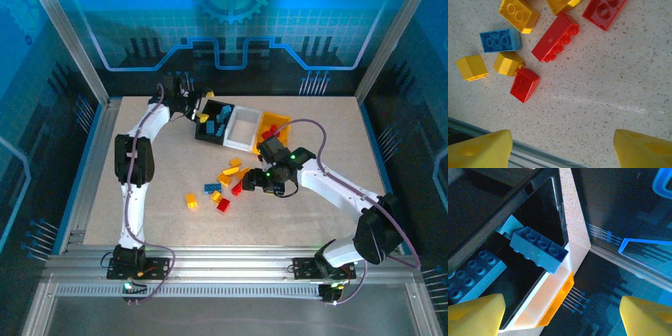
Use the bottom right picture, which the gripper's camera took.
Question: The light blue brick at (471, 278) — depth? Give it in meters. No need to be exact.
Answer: 0.15 m

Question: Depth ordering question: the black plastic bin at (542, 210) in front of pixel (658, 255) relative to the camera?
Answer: yes

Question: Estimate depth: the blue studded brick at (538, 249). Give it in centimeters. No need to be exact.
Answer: 15 cm

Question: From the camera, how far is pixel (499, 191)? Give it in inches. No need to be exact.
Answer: 4 in

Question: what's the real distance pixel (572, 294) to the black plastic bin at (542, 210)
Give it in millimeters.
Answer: 693 mm

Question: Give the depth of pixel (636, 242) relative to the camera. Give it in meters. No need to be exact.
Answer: 0.45 m

